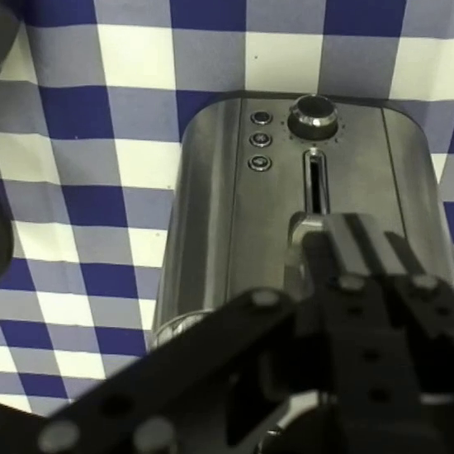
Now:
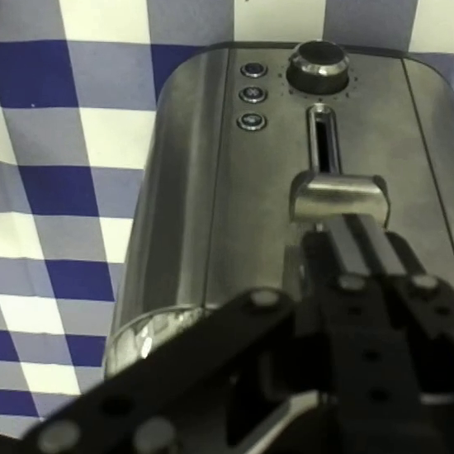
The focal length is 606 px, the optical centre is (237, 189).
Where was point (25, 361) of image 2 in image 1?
[58, 349]
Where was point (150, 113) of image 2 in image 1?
[175, 145]
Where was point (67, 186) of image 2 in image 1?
[101, 202]
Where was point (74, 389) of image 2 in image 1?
[101, 374]
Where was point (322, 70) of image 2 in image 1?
[316, 121]
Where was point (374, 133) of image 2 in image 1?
[355, 174]
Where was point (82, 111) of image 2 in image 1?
[117, 142]
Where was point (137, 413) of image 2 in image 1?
on the gripper
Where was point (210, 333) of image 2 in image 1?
on the gripper
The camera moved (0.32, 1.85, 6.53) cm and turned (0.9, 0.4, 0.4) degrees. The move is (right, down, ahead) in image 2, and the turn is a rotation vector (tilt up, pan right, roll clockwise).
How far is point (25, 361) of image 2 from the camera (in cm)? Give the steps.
Match in image 1: (58, 349)
Lens distortion: small
With the camera's turn undone = (58, 349) rotated by (-0.9, -0.4, -0.4) degrees = (54, 361)
Shift in x = 54 - 25 = 29 px
Pixels from centre = 54 - 237 = -183 px
Depth = (focal length · move right - pixels from centre · move ahead) / shift = (606 · 0.32 - (-183) · 6.53) / 29 = (193.92 - (-1194.99)) / 29 = 1388.91 / 29 = 47.9 cm
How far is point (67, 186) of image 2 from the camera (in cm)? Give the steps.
Match in image 1: (101, 202)
Lens distortion: small
With the camera's turn undone = (101, 202) rotated by (-0.9, -0.4, -0.4) degrees = (97, 213)
Shift in x = 97 - 67 = 30 px
Pixels from centre = 97 - 237 = -140 px
Depth = (focal length · move right - pixels from centre · move ahead) / shift = (606 · 0.32 - (-140) · 6.53) / 30 = (193.92 - (-914.2)) / 30 = 1108.12 / 30 = 36.9 cm
